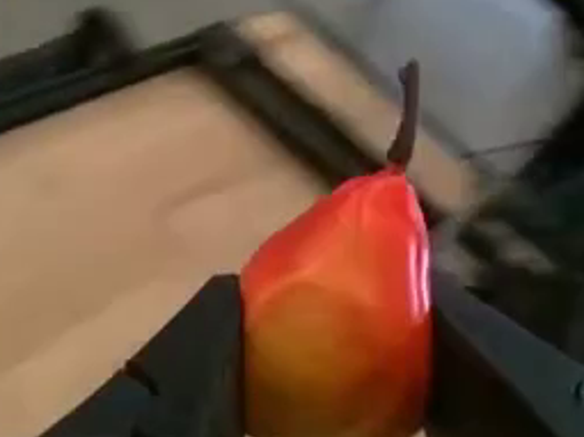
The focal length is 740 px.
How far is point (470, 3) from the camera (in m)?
3.561
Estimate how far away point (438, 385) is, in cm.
9.2
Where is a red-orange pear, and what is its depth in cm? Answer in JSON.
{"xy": [335, 323], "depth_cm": 8.8}
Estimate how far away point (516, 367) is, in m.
0.076
